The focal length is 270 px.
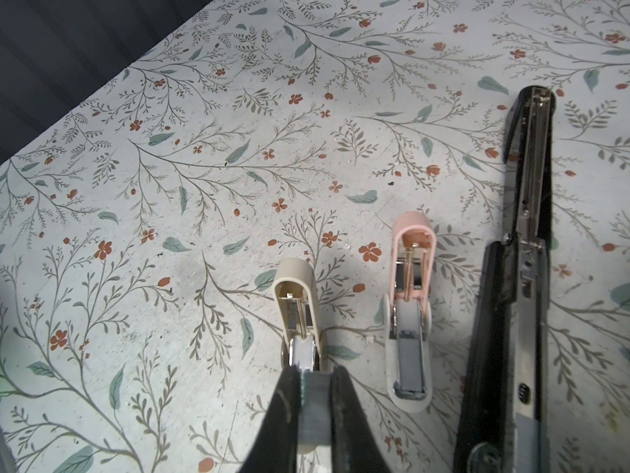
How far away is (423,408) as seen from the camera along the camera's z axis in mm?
161

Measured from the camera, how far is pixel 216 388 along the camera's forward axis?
19.3cm

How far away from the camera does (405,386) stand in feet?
0.529

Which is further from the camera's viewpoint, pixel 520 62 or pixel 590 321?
pixel 520 62

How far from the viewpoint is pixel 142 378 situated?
0.671 feet

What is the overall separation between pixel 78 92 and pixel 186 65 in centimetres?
18.8

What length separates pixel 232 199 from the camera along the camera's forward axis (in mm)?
261

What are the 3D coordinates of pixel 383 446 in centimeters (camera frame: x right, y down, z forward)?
(4.2, 11.9, 16.4)

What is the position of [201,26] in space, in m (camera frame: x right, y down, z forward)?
(-0.180, -0.312, 0.414)

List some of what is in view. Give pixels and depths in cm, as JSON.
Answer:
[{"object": "beige stapler", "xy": [295, 287], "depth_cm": 14.5}, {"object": "grey staple strip", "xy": [314, 403], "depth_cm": 8.2}, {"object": "table", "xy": [157, 205], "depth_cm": 27.4}, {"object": "black long stapler", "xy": [529, 184], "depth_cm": 18.7}, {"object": "pink stapler", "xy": [412, 253], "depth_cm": 16.1}]

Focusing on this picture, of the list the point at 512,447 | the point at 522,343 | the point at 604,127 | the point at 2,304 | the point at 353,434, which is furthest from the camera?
the point at 2,304

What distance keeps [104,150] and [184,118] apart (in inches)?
4.11

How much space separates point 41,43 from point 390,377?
0.566 meters

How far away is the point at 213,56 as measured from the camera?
0.373 meters

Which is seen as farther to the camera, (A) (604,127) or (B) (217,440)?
(A) (604,127)

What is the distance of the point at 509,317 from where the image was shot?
0.524ft

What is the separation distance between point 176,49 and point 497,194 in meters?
0.467

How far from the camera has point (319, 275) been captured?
215 millimetres
